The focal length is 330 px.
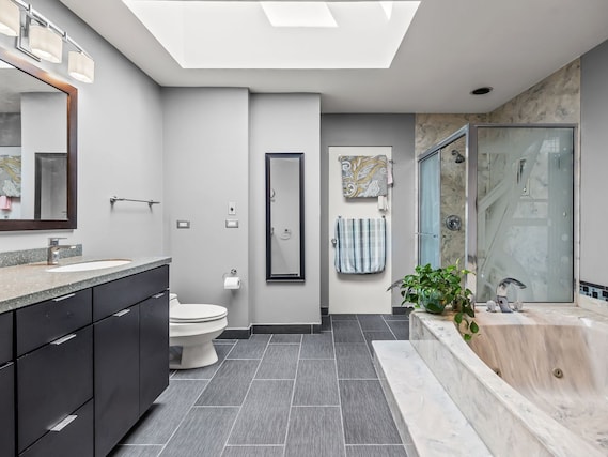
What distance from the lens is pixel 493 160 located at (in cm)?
256

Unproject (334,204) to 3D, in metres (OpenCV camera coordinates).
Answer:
(0.37, -0.28, 3.96)

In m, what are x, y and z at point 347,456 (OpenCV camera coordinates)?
(0.21, 1.08, 1.58)

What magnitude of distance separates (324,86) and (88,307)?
8.56 ft

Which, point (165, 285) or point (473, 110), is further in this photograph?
point (473, 110)

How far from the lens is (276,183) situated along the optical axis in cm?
330

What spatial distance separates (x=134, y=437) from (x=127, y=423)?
19cm

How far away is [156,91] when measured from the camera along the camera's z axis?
307 cm

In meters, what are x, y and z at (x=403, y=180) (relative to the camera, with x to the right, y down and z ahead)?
(1.18, -0.57, 3.96)

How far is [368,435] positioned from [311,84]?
107 inches

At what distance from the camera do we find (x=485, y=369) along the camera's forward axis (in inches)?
55.2

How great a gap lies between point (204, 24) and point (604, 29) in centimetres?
279

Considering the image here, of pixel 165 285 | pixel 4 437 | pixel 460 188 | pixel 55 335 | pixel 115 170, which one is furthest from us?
pixel 460 188

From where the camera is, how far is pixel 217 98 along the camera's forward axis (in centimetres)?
316

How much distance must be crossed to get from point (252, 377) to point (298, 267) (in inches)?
46.2

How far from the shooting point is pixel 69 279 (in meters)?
1.28

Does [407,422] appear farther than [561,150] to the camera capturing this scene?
No

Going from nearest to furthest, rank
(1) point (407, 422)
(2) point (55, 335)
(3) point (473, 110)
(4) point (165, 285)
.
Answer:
(2) point (55, 335) → (1) point (407, 422) → (4) point (165, 285) → (3) point (473, 110)

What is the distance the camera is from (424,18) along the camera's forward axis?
2.03 m

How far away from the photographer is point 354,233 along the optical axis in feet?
12.7

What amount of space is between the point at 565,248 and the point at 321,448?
2304 mm

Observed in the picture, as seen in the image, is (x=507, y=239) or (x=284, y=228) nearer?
(x=507, y=239)

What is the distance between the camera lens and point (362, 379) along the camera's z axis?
2.35m
